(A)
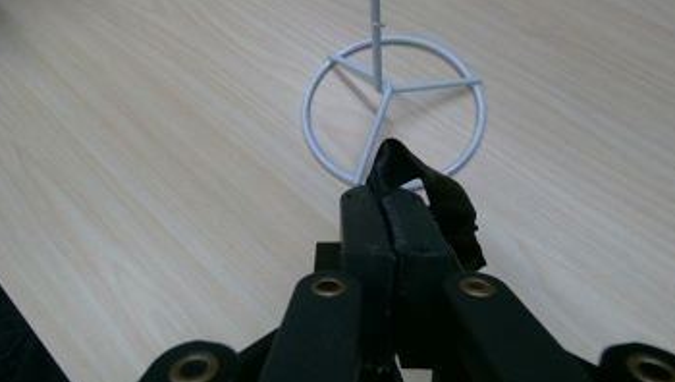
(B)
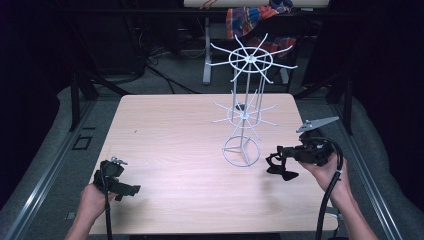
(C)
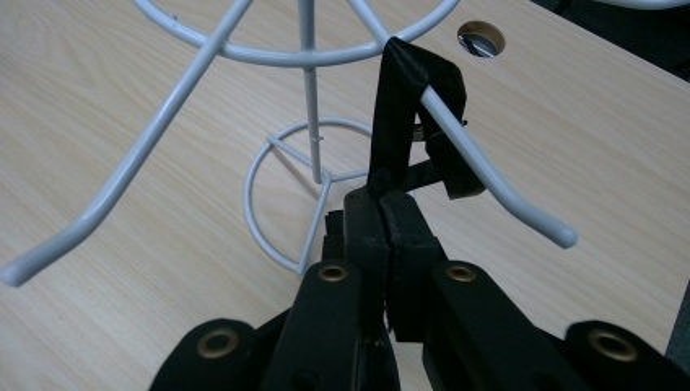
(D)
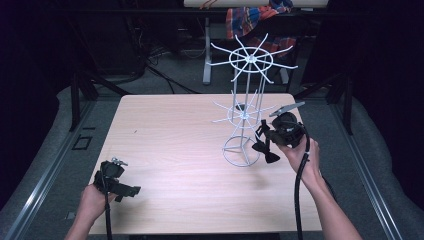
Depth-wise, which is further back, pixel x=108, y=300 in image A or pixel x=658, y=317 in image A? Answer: Pixel x=108, y=300 in image A.
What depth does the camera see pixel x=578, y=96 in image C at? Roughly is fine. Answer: 34 cm.
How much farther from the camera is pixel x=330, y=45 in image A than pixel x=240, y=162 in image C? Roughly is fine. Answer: 6 cm.
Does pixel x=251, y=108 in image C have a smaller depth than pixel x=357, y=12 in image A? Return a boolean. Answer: True
